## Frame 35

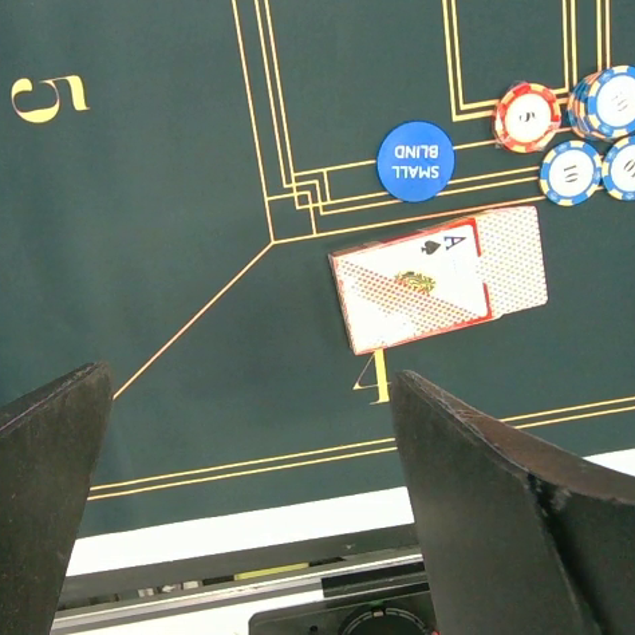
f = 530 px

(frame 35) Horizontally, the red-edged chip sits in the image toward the right.
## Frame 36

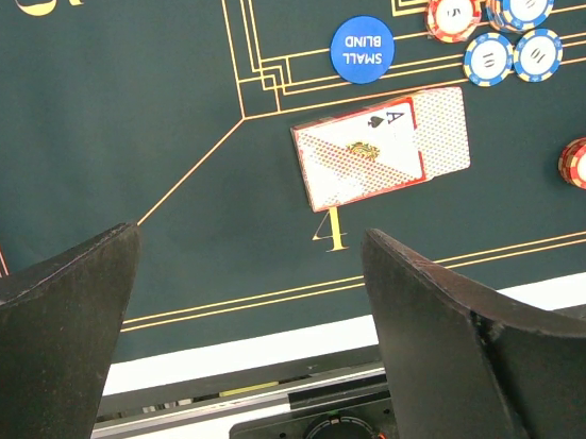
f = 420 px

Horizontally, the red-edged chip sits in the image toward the right.
